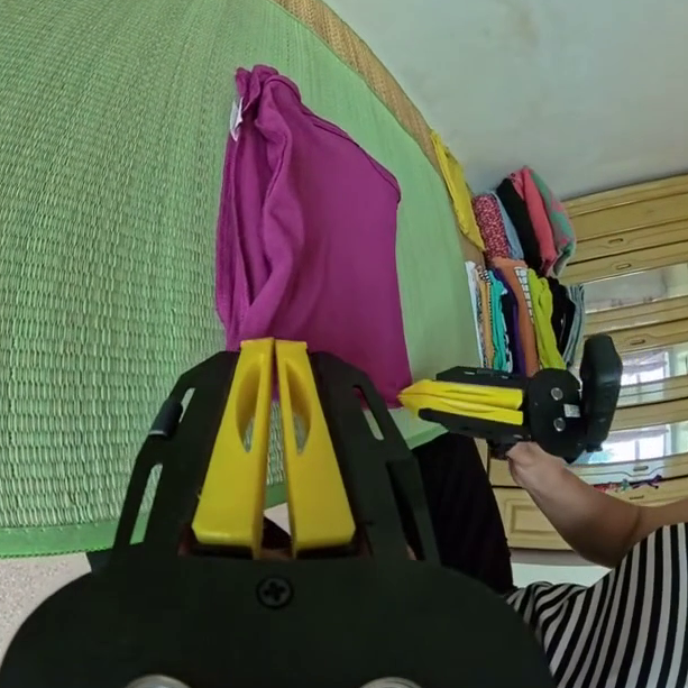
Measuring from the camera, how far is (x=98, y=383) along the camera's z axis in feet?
0.428

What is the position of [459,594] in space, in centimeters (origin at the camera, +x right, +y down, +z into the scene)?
(2.5, 4.7, 4.8)

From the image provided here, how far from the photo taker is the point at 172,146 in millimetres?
192

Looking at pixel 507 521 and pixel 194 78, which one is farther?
pixel 507 521

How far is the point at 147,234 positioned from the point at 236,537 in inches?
7.52

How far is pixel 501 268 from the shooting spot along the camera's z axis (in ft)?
3.090

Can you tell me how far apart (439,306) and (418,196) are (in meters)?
0.259

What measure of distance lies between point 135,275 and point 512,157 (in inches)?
64.81

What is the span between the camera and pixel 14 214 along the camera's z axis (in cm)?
9.8

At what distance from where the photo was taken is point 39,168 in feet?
0.360

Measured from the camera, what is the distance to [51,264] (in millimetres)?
116

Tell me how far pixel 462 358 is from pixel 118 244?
710 mm

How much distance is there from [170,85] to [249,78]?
0.103m

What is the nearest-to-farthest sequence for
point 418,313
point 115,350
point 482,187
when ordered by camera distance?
point 115,350, point 418,313, point 482,187

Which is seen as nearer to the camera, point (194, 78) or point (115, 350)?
point (115, 350)

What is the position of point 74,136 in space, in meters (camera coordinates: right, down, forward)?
(-0.165, -0.141, 0.128)

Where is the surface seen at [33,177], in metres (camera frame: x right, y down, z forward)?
(-0.171, -0.102, 0.107)

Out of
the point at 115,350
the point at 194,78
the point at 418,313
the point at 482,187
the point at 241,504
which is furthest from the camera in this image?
the point at 482,187

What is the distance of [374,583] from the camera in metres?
0.048

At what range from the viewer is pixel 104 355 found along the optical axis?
136 mm

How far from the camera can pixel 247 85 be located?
256 millimetres

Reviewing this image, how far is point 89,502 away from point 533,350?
1.011 meters

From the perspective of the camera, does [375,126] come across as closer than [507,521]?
Yes
